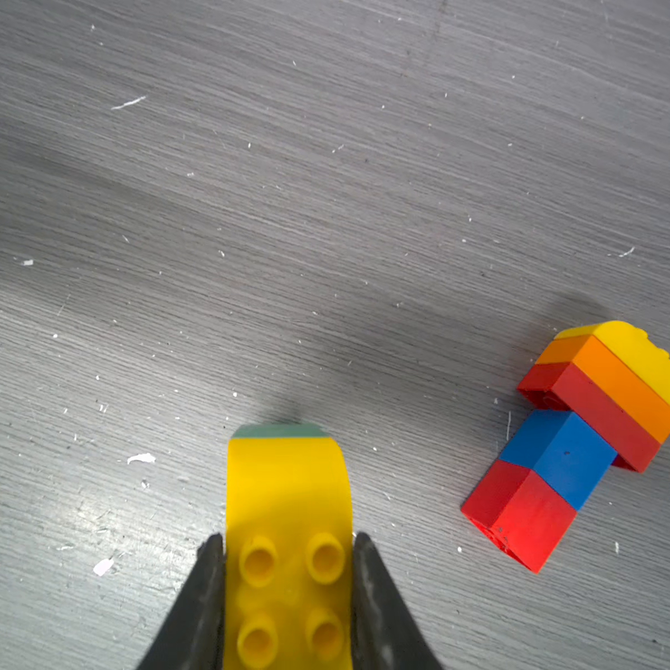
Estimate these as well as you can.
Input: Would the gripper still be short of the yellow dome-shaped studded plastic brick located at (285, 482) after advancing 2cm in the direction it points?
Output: No
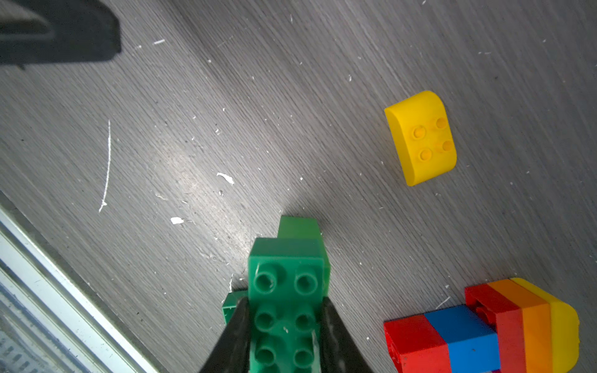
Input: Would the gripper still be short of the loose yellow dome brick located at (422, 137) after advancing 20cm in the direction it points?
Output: No
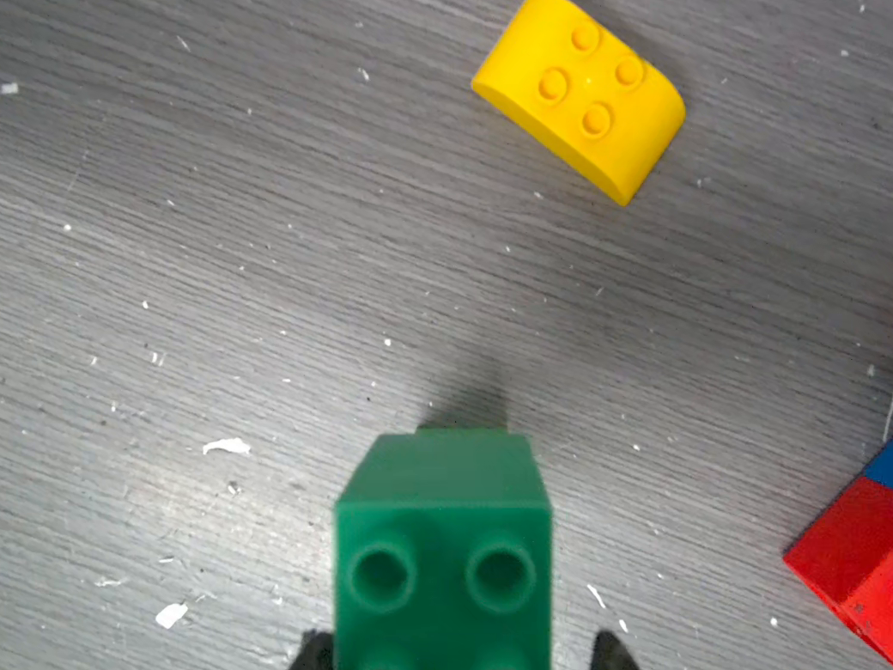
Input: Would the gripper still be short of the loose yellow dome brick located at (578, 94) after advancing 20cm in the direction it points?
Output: No
